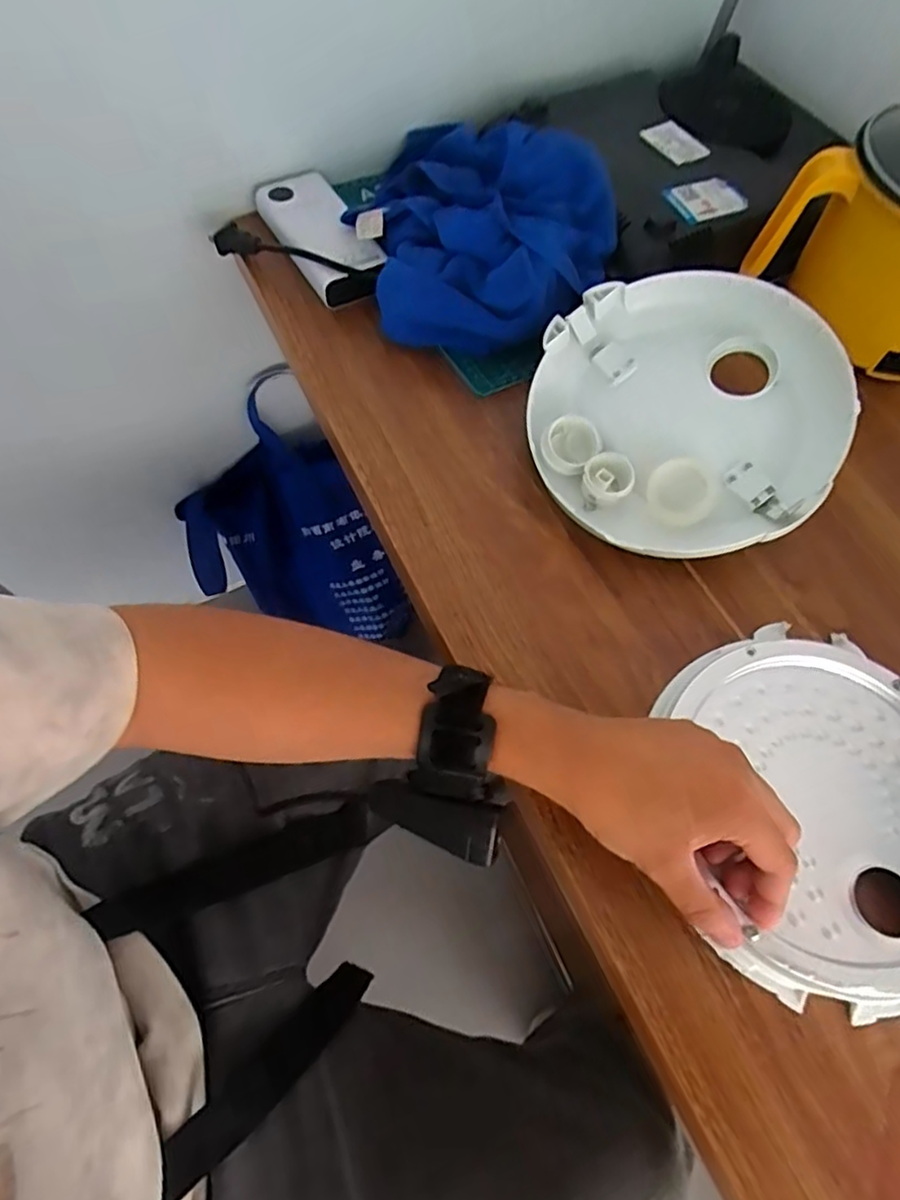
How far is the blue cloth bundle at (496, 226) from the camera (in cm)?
54.1
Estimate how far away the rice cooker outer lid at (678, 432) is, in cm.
44.3
